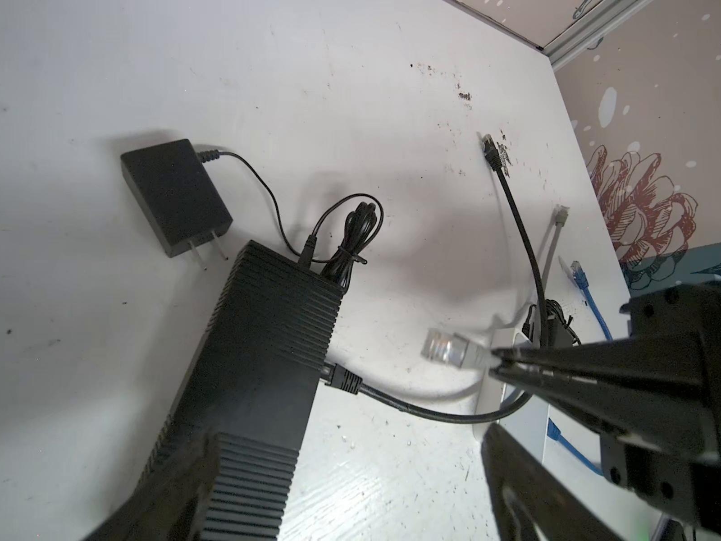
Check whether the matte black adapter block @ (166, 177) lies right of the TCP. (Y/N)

N

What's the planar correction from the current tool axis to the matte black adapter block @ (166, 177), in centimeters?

Left: 9.2 cm and up: 5.5 cm

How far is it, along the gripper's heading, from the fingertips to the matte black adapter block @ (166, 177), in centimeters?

Approximately 9.9 cm

